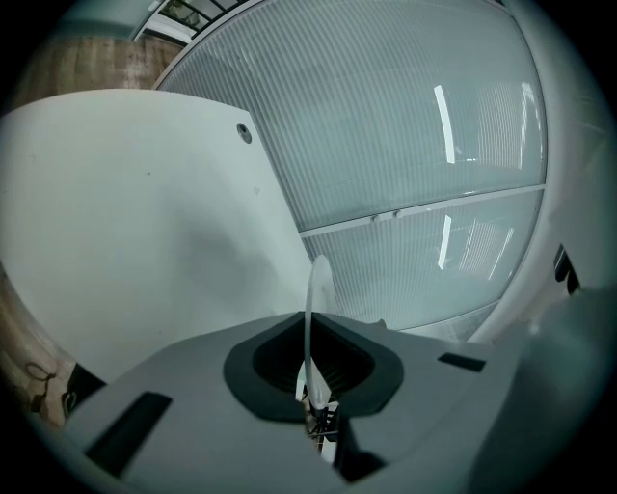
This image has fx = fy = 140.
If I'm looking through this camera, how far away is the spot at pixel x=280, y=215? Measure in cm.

47.7 centimetres

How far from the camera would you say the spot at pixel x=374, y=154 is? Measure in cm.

46.9 centimetres

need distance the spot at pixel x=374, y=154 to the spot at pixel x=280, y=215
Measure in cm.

41.9 centimetres

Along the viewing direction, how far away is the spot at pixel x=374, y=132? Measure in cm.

42.3 centimetres

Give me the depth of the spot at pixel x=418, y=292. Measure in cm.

80.9 centimetres

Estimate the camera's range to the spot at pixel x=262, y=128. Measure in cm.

47.0 centimetres

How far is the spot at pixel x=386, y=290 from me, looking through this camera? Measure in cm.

83.8 centimetres

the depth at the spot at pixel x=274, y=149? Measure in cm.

51.3 centimetres

